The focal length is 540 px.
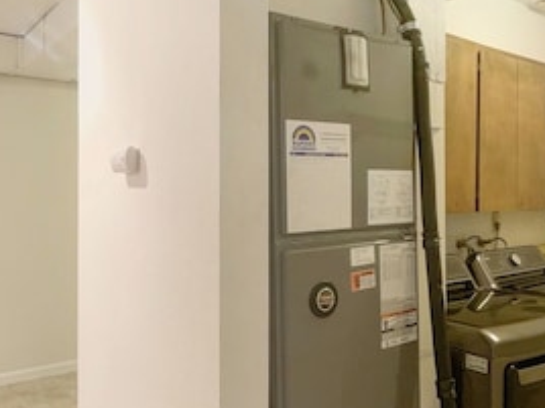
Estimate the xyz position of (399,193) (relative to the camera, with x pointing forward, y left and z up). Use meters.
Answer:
(1.71, -0.40, 0.03)

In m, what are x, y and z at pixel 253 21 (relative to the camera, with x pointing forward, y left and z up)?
(1.28, 0.04, 0.42)

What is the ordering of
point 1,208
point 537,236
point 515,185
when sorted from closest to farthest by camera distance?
point 515,185, point 537,236, point 1,208

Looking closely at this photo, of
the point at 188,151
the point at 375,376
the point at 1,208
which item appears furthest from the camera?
the point at 1,208

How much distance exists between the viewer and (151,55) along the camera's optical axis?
5.02 feet

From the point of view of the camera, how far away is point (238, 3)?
4.11 ft

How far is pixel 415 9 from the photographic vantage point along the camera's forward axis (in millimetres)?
1868

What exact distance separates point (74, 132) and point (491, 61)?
10.9 feet

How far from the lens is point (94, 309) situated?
191 centimetres

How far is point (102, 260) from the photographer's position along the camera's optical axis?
184cm

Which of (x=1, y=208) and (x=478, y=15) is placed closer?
(x=478, y=15)

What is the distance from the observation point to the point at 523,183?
285 cm

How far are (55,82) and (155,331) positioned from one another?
3.63 m

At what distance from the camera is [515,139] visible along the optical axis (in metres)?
2.78

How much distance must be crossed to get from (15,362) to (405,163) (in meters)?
3.89

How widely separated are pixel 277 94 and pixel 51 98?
359 centimetres

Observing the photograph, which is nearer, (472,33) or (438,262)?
(438,262)

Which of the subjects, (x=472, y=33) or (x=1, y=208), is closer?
(x=472, y=33)

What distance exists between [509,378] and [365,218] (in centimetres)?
78

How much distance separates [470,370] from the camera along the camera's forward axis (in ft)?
6.01

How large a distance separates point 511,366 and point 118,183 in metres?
1.44

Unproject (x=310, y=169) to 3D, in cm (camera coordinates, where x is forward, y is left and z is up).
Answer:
(149, -10, 9)

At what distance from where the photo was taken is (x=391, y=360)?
1.67m
